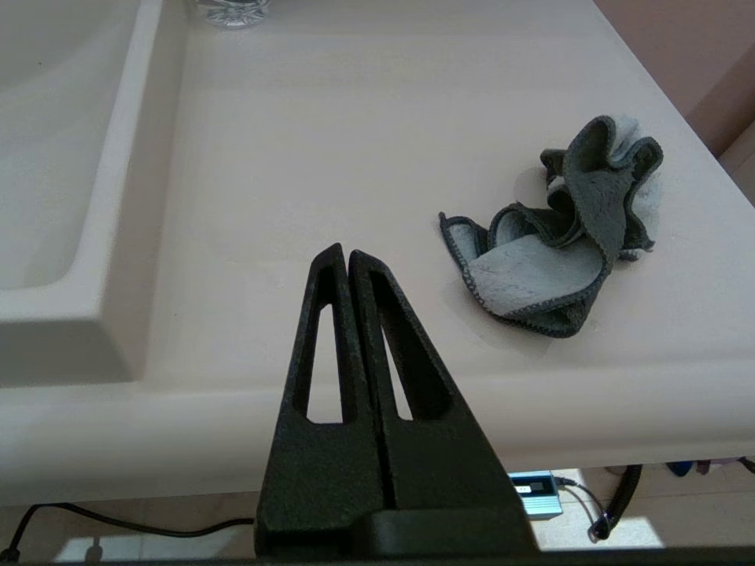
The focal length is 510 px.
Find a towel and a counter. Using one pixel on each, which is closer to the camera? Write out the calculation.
Towel: at (556, 235), depth ≈ 26.4 cm
Counter: at (321, 157), depth ≈ 34.4 cm
Depths: 26.4 < 34.4
Answer: towel
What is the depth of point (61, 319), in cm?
19.7
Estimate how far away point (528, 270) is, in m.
0.26
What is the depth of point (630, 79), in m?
0.41
